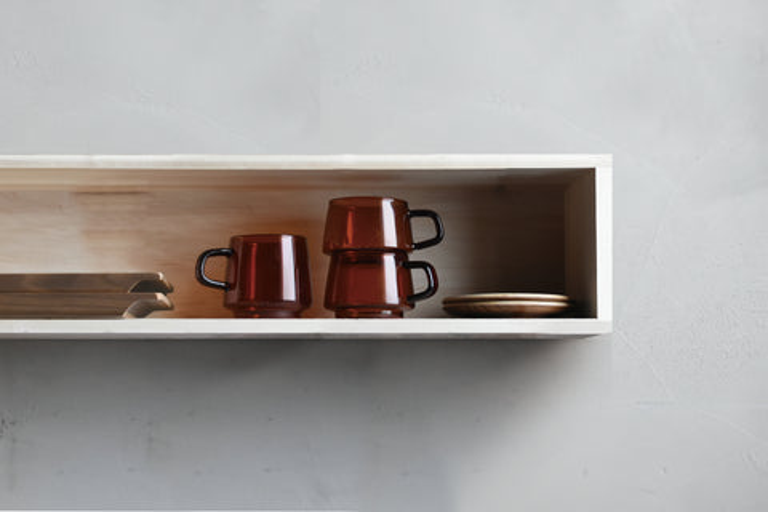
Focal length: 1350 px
Input: What's your best estimate of how long the brown glass cup located at (375,224) is, in m? Answer in JSON.
Output: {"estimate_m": 0.11}
Input: Work out how far the brown glass cup located at (375,224) is from the camera's viewpoint. [m] Answer in JSON.
Output: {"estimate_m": 1.29}
